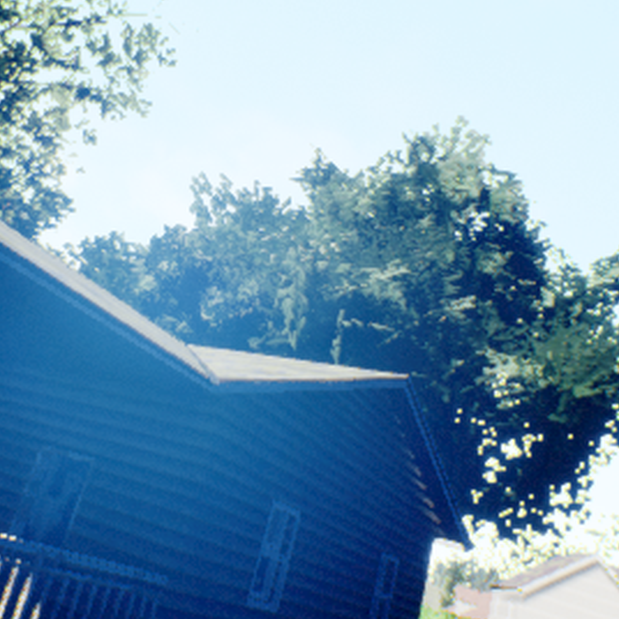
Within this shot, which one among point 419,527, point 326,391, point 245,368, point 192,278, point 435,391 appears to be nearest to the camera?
point 245,368

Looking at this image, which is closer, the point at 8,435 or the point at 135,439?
the point at 135,439

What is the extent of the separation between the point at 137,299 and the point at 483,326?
19.0m

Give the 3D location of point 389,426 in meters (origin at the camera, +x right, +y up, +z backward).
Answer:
(1.56, -2.38, -16.22)

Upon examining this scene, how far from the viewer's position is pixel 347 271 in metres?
36.9

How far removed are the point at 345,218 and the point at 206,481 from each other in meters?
33.5

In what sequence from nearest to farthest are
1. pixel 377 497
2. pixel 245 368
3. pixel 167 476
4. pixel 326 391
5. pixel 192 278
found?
pixel 167 476 < pixel 245 368 < pixel 326 391 < pixel 377 497 < pixel 192 278

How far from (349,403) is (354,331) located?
67.0 feet

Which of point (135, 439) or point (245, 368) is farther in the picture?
point (245, 368)

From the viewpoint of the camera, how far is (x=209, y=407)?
35.6ft

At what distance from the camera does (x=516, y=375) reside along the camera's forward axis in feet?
121

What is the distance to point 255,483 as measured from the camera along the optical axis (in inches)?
459

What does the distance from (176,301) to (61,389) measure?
2700cm

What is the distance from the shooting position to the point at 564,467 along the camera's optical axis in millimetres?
40574

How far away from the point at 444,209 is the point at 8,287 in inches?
1478

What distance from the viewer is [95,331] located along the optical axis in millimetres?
8756

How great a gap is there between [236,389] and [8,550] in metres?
4.78

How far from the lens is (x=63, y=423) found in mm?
11876

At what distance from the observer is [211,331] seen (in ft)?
120

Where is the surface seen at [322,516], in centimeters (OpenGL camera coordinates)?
(13, -363, -1376)

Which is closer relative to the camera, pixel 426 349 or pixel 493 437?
pixel 426 349

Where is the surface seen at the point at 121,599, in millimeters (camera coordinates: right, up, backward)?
(-2364, -3543, -9248)

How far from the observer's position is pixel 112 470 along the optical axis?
11.1 metres
